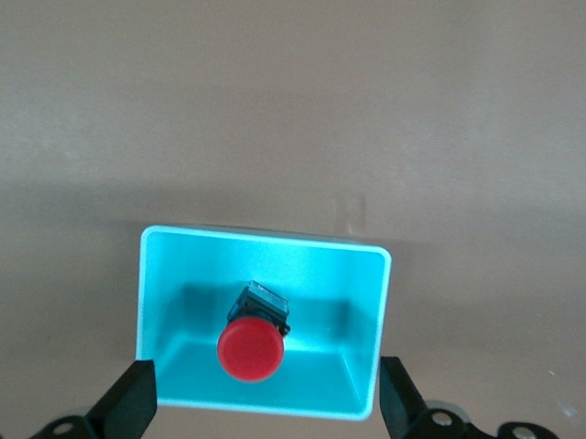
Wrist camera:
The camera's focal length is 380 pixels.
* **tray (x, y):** (369,308)
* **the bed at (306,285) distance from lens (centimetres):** bed not found
